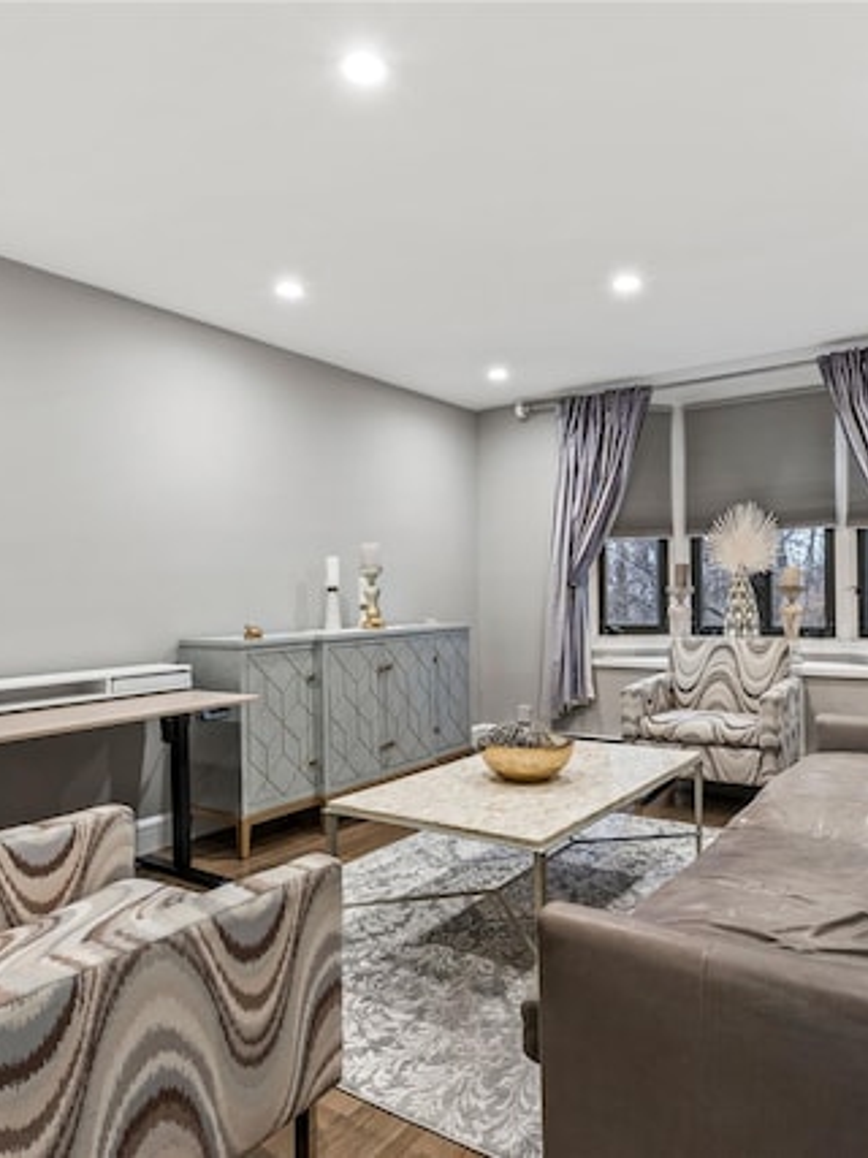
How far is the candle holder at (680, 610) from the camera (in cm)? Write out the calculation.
Opposite edges: (674, 582), (674, 638)
Physical size ≈ 36.3 cm
Size in the image = 638 - 582 = 56 px
Focal length ≈ 810 px
Depth = focal length × physical size / size in the image = 810 × 36.3 / 56 = 525.1 cm
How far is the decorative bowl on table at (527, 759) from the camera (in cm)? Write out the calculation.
Opposite edges: (481, 757), (573, 753)
Physical size ≈ 31.8 cm
Size in the image = √((573 - 481)² + (757 - 753)²) = 92 px
Depth = focal length × physical size / size in the image = 810 × 31.8 / 92 = 280.0 cm
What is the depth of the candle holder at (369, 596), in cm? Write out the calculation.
Opposite edges: (369, 565), (371, 629)
Physical size ≈ 36.9 cm
Size in the image = √((371 - 369)² + (629 - 565)²) = 64 px
Depth = focal length × physical size / size in the image = 810 × 36.9 / 64 = 467.0 cm
